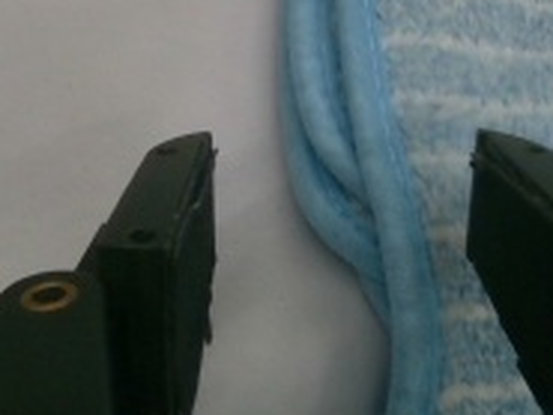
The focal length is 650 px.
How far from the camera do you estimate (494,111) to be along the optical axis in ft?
0.490

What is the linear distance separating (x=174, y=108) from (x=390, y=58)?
0.162 feet

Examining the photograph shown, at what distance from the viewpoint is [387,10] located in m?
0.146

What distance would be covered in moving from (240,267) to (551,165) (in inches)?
2.58

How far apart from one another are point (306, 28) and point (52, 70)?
0.188 ft

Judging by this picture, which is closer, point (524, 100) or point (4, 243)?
point (4, 243)

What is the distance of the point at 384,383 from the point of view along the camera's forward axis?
5.16 inches

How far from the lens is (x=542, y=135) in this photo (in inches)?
5.97

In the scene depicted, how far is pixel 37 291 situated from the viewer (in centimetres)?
6.9

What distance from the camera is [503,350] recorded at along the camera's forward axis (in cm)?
11.2

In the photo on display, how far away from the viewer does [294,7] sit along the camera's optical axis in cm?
14.7

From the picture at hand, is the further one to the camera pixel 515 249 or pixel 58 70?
pixel 58 70

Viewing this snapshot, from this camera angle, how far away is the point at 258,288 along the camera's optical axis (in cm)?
13.3

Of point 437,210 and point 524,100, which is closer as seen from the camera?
point 437,210

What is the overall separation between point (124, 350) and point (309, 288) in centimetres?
6.6

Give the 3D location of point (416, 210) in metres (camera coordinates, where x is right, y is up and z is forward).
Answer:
(0.028, 0.000, 0.130)

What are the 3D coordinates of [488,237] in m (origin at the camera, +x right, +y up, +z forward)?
(0.031, -0.004, 0.096)

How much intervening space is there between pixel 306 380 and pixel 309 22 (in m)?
0.077

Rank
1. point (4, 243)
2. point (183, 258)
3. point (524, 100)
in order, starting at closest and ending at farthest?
point (183, 258) → point (4, 243) → point (524, 100)

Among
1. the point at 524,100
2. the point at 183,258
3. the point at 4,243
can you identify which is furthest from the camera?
the point at 524,100

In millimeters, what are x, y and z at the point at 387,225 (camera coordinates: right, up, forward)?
(22, -3, 129)

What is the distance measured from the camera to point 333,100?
14.0 cm

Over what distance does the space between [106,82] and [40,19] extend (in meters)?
0.022
